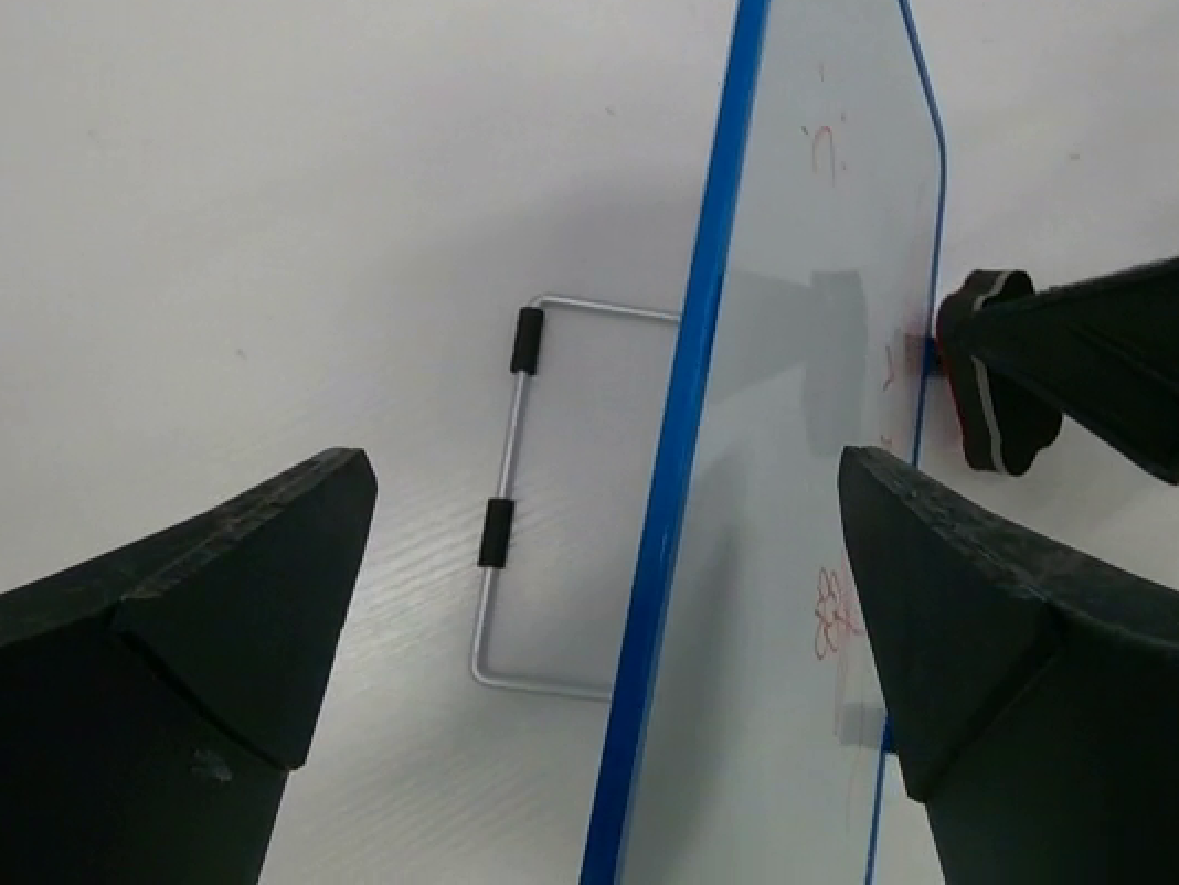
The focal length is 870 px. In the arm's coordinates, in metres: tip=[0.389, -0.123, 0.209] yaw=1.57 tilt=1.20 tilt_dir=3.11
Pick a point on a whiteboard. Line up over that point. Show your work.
Whiteboard: at (745, 764)
Spot straight below the gripper: (585, 561)
Gap right in the image: about 0.028 m
Gap up in the image: about -0.052 m
Image right, in the arm's axes = (cos(yaw), sin(yaw)) = (cos(1.57), sin(1.57)) = (0.001, 1.000)
Image up, in the arm's axes = (-sin(yaw), cos(yaw)) = (-1.000, 0.001)
Move = gap right * image right + gap up * image up = 0.028 * (0.001, 1.000) + (-0.052) * (-1.000, 0.001) = (0.052, 0.028) m
Target = tip + move = (0.389, -0.123) + (0.052, 0.028) = (0.441, -0.095) m
Length of the move = sqrt(0.052^2 + 0.028^2) = 0.059 m
Lined up before moving (within 0.02 m)? 0.059 >= 0.02, so no
